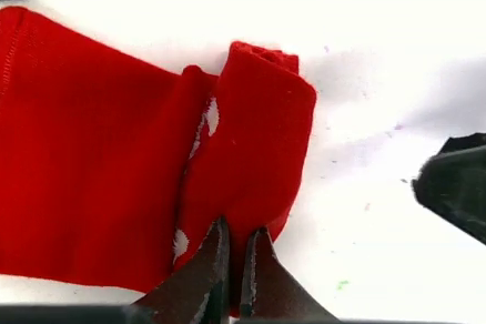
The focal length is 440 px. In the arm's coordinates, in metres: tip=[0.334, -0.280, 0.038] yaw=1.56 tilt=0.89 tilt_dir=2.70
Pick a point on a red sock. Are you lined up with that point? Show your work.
Red sock: pixel (52, 140)
Going straight down, the gripper lands at: (215, 219)
Offset right in the image ~ -0.058 m
Offset up in the image ~ 0.031 m
Image right, in the arm's axes = (cos(yaw), sin(yaw)) = (cos(1.56), sin(1.56)) = (0.011, 1.000)
Image up, in the arm's axes = (-sin(yaw), cos(yaw)) = (-1.000, 0.011)
Move = offset right * image right + offset up * image up = -0.058 * (0.011, 1.000) + 0.031 * (-1.000, 0.011) = (-0.032, -0.058) m
Goal = tip + move = (0.334, -0.280) + (-0.032, -0.058) = (0.302, -0.338) m
Length of the move = sqrt((-0.032)**2 + (-0.058)**2) = 0.066 m
Lined up (within 0.02 m)? 0.066 >= 0.02, so no
